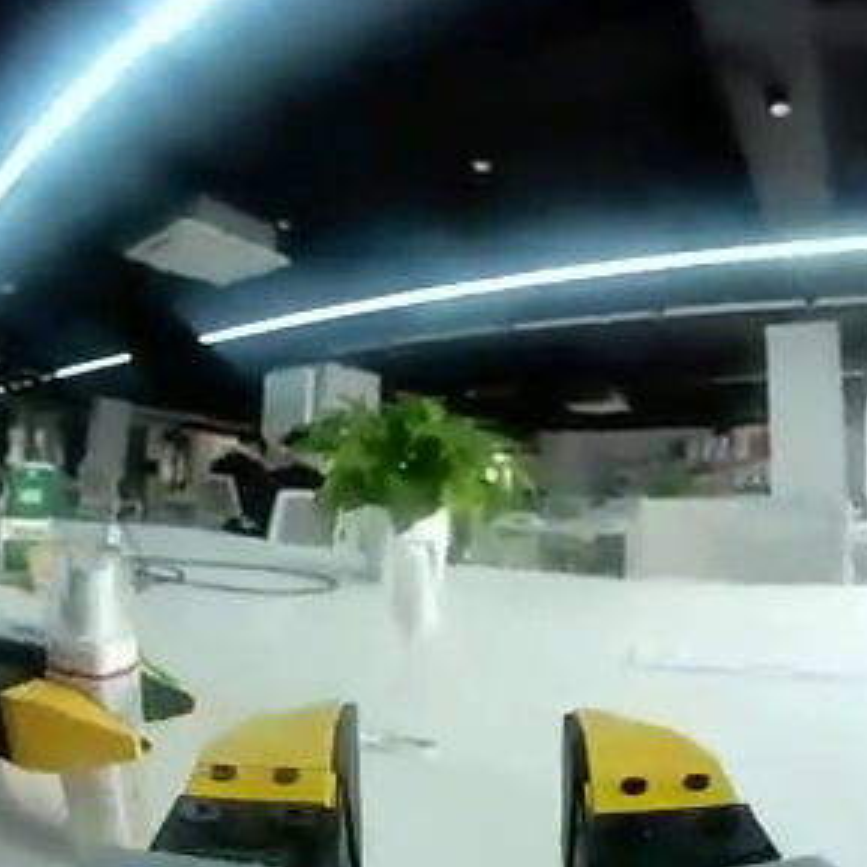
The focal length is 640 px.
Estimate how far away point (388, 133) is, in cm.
298.7
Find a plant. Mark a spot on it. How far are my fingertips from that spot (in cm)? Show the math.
Where the fingertips would meet: pixel (539, 671), depth ≈ 12.8 cm
Plant: pixel (406, 457), depth ≈ 97.0 cm
Ahead = object depth − fingertip depth = 97.0 − 12.8 = 84.2 cm
Right of the fingertips ≈ -13.4 cm
Down from the fingertips ≈ 1.5 cm
Total distance = √(ahead² + right² + down²) = √(84.2² + (-13.4)² + 1.5²) = 85.3 cm
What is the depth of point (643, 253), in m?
3.958
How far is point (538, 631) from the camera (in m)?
0.715
